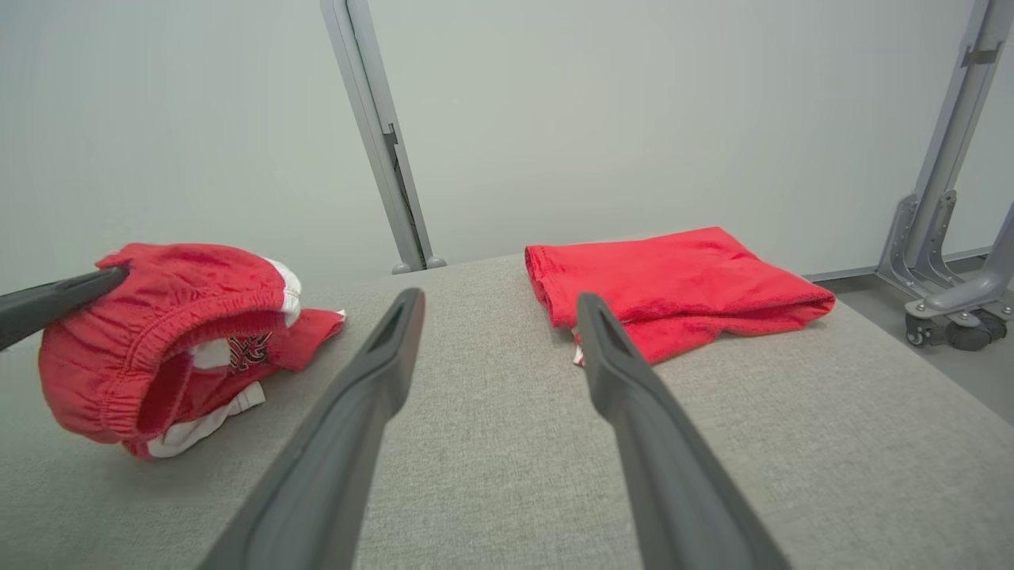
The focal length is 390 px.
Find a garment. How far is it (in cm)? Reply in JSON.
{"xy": [153, 357], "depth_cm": 18.6}
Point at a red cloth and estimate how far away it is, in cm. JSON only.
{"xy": [684, 286], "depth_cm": 30.5}
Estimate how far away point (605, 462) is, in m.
0.215
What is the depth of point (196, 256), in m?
0.227
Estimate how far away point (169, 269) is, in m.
0.212
